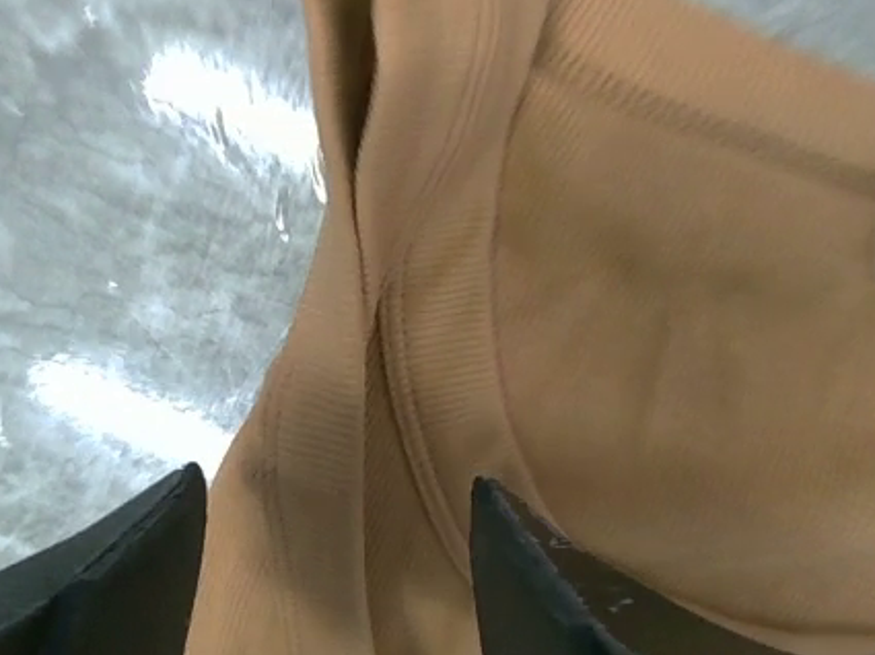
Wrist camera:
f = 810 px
Does shifting the gripper rightward move it toward the cloth at (598, 287)?
yes
Say the robot moves its gripper 9 cm forward in the direction it's pointing. Would the fingertips end up short of where they'd be level with the cloth at (598, 287)?
no
